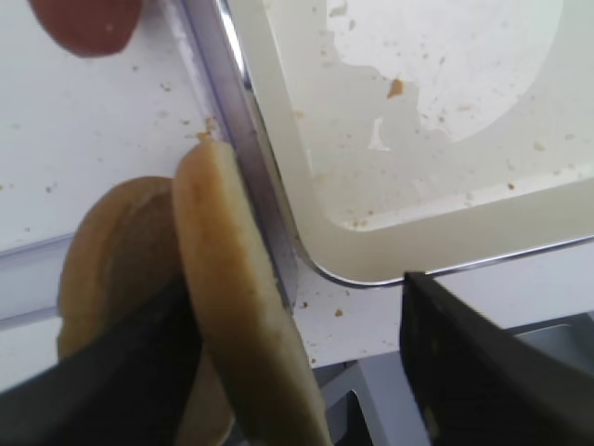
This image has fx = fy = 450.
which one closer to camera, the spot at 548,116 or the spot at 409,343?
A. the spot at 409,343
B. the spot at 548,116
A
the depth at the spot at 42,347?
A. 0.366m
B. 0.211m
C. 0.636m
B
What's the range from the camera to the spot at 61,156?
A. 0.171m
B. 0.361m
A
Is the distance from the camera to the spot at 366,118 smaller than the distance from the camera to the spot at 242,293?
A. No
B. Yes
A
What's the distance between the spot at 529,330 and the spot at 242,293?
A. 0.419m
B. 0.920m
A
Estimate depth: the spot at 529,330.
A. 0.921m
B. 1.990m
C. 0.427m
C
